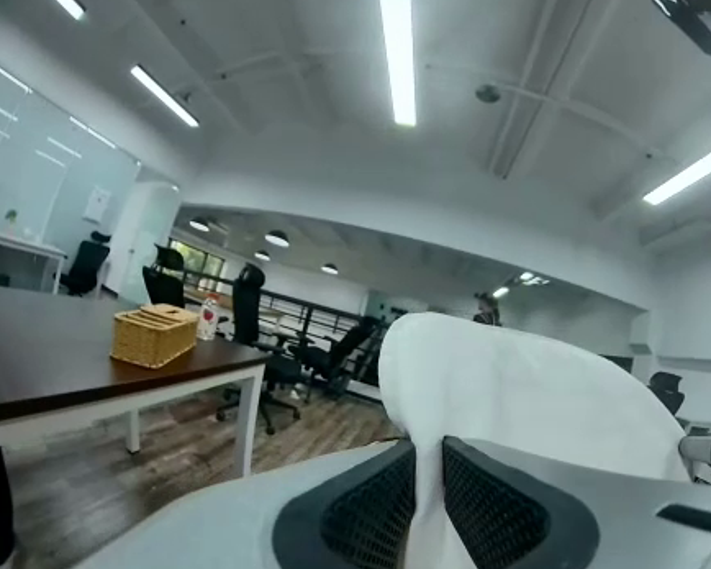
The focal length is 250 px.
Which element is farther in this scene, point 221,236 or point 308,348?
point 221,236

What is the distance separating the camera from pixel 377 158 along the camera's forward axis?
3.328m

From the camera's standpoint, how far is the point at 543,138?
1983 millimetres

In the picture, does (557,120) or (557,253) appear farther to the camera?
(557,253)

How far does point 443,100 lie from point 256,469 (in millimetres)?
3630

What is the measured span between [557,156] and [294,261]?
528.5 centimetres

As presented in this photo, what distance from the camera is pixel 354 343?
2.393 metres

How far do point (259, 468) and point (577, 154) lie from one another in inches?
158.20

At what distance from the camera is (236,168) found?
4.041 meters

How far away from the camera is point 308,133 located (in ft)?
12.268

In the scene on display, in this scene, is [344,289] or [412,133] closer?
[412,133]

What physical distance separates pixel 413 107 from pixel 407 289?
3791mm

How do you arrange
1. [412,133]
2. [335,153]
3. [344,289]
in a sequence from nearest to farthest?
[412,133]
[335,153]
[344,289]

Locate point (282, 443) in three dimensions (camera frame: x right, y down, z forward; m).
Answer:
(-0.527, 1.017, 1.465)

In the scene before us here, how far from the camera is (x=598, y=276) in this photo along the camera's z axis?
2.206m

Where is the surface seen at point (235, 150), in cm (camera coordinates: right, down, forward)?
(-216.6, -233.7, 415.5)

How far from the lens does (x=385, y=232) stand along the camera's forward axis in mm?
3087

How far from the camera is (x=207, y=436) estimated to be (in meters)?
1.314

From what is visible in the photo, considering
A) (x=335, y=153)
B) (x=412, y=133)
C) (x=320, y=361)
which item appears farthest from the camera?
(x=335, y=153)

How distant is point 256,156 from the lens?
12.992 feet

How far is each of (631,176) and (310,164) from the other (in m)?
4.214

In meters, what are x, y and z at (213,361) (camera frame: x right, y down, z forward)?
(-0.392, 0.196, 0.642)

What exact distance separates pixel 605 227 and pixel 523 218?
127.6 cm
